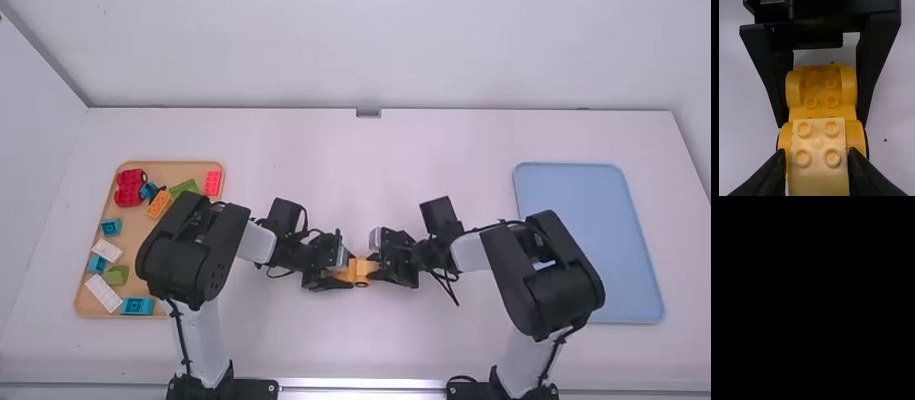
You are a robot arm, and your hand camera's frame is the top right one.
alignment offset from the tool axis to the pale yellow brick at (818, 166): right 0.0 centimetres and down 0.1 centimetres
